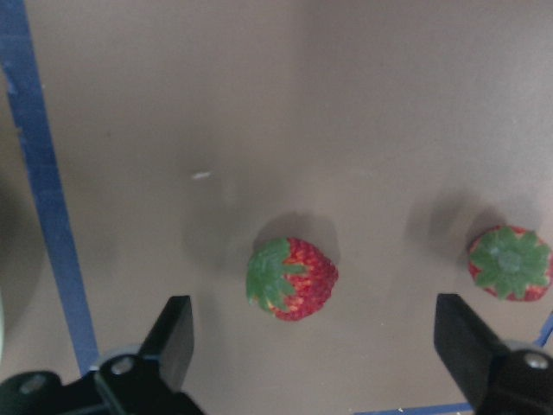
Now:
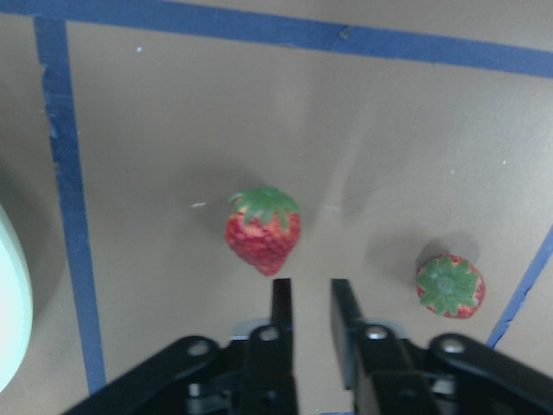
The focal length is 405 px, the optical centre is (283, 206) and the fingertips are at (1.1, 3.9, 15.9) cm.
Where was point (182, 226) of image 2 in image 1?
[184, 203]
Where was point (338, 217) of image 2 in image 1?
[373, 184]
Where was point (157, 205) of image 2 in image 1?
[151, 178]
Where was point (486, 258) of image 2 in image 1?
[550, 227]
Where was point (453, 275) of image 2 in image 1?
[518, 249]
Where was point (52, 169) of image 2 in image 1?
[15, 137]
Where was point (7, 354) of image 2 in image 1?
out of view
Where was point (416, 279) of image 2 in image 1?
[470, 256]
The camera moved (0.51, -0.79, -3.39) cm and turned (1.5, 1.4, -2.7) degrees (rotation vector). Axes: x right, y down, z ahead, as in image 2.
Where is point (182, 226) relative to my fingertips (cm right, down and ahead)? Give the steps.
In image 1: (184, 203)
Lens distortion: small
Corrected for the turn = (184, 203) rotated by (-1.5, -1.4, 2.7) degrees = (173, 209)
Shift in y = 209 - 226 = -17 px
Pixels from centre = 209 - 206 = 3 px
Depth = (focal length × move down - pixels from centre × move ahead) / shift = (405 × (-0.79) - 3 × (-3.39)) / (-17) = (-319.95 - (-10.17)) / (-17) = -309.78 / (-17) = 18.2 cm
Right of the camera = (x - centre x) × depth / focal length = (182 - 283) × 18.2 / 405 = -4.5 cm
Down from the camera = (y - centre y) × depth / focal length = (226 - 206) × 18.2 / 405 = 0.9 cm
From the fingertips = (right, down, depth) - fingertips = (-4.5, 0.9, 18.2) - (1.1, 3.9, 15.9) = (-5.6, -3.0, 2.3) cm
If I closed now, would that point be between the fingertips? no
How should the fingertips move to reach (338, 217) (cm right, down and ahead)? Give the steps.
In image 1: (373, 184)
Lens distortion: small
Corrected for the turn = (373, 184) rotated by (-1.5, -1.4, 2.7) degrees = (363, 199)
Shift in x = 363 - 338 = 25 px
Pixels from centre = 363 - 283 = 80 px
Depth = (focal length × move right - pixels from centre × move ahead) / shift = (405 × 0.51 - 80 × (-3.39)) / 25 = (206.55 - (-271.2)) / 25 = 477.75 / 25 = 19.1 cm
Right of the camera = (x - centre x) × depth / focal length = (338 - 283) × 19.1 / 405 = 2.6 cm
Down from the camera = (y - centre y) × depth / focal length = (217 - 206) × 19.1 / 405 = 0.5 cm
From the fingertips = (right, down, depth) - fingertips = (2.6, 0.5, 19.1) - (1.1, 3.9, 15.9) = (1.5, -3.4, 3.2) cm
If I closed now, would that point be between the fingertips? no
